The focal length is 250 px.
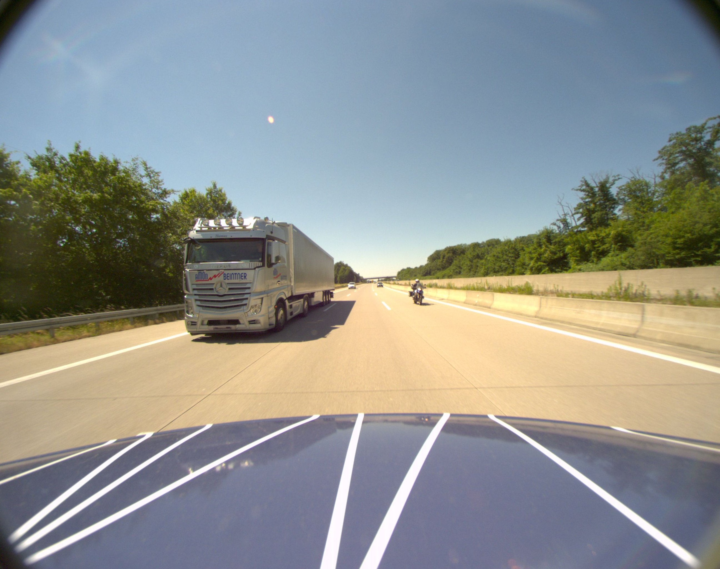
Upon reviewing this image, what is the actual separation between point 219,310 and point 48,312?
10477mm

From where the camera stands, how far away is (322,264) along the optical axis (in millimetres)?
16752

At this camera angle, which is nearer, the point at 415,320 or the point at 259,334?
the point at 259,334

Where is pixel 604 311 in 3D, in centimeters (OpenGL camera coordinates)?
(678, -66, -704)

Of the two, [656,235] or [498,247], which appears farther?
[498,247]

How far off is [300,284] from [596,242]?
144ft

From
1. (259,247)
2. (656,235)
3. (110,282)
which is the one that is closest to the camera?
(259,247)

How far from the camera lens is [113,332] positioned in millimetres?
9624

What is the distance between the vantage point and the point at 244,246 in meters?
8.99

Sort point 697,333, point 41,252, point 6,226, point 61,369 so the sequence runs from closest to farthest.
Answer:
point 697,333
point 61,369
point 6,226
point 41,252

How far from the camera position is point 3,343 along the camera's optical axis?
7275 mm

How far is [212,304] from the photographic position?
23.9 feet

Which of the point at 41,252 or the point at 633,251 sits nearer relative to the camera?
the point at 41,252

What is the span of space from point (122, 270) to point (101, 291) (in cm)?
150

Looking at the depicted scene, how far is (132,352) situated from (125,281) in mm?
10984

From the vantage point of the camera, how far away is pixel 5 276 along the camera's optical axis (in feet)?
33.0

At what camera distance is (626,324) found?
6450 millimetres

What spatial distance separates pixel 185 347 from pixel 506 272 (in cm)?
5902

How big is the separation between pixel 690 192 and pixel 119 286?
55.6 metres

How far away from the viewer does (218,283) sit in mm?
7295

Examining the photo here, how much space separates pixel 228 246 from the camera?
900 cm

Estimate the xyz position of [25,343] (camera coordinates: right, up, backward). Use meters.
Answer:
(-10.34, -1.74, -7.79)

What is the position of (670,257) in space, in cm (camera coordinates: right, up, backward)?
(3050, 296, -2498)
